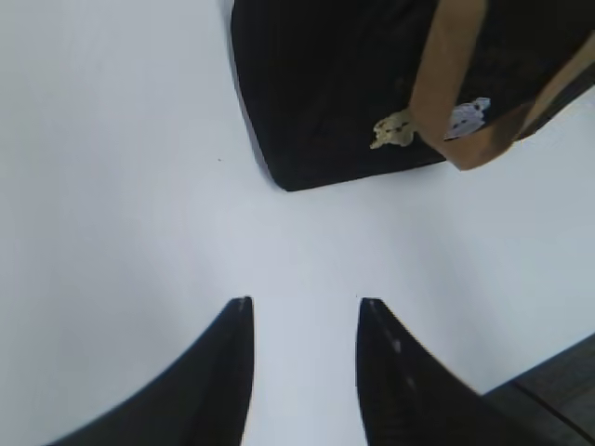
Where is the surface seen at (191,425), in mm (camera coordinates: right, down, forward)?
(-15, 30, 65)

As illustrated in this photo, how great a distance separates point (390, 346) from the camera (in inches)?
3.61

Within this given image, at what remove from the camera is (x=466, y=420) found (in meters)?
0.07

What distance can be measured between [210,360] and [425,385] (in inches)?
1.52

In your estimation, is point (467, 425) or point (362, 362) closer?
point (467, 425)

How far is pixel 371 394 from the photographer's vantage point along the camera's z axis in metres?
0.10

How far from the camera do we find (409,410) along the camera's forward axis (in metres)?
0.07

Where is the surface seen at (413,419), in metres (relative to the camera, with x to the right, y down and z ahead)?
(0.017, 0.032, 0.070)

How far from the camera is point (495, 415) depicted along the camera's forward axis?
0.07 metres

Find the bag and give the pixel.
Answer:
(344,84)

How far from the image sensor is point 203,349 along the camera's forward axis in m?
0.09

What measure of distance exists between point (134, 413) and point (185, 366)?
1.5 cm

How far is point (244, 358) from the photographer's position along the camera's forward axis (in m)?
0.10

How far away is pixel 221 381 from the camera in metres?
0.08

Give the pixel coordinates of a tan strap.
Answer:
(446, 84)
